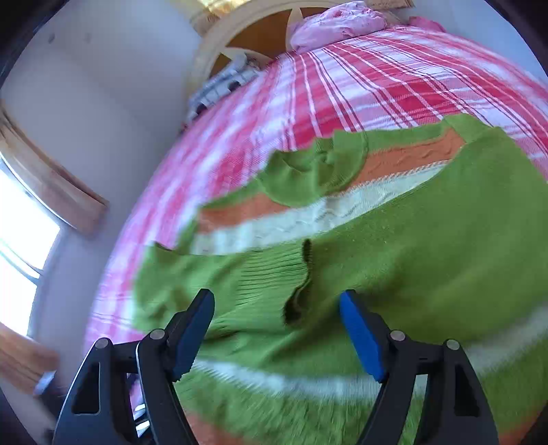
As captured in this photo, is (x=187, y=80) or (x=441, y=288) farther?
(x=187, y=80)

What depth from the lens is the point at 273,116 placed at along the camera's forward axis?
417mm

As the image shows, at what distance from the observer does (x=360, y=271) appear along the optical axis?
0.439 feet

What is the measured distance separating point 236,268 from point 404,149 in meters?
0.210

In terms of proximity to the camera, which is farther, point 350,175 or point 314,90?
point 314,90

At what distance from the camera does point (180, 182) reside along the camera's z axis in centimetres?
53.2

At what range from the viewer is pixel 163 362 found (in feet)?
0.201

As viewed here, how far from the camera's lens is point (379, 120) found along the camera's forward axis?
0.227 m

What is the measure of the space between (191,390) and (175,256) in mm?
186

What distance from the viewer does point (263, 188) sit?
270 millimetres

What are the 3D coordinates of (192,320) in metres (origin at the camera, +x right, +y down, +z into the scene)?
(-0.038, 0.038, 0.087)

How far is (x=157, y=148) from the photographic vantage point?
160.6 centimetres

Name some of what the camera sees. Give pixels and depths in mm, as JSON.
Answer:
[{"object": "cuff", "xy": [274, 284], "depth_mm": 162}]

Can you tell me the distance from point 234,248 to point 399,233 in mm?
175

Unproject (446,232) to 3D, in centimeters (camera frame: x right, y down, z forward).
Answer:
(11.7, -0.3, 11.0)

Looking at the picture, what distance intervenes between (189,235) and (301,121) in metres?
0.270

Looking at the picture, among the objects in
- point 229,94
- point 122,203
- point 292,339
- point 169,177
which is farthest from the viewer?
point 122,203

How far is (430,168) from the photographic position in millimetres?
145
